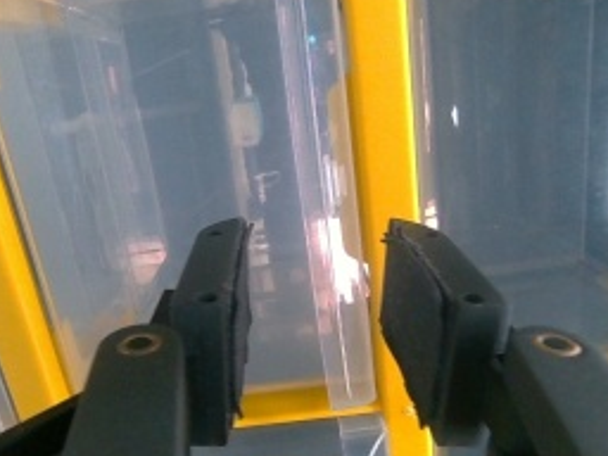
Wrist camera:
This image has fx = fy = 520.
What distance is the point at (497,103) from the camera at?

0.18 meters.

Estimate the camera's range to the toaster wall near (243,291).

I can't see the toaster wall here.

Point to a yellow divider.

(378,143)

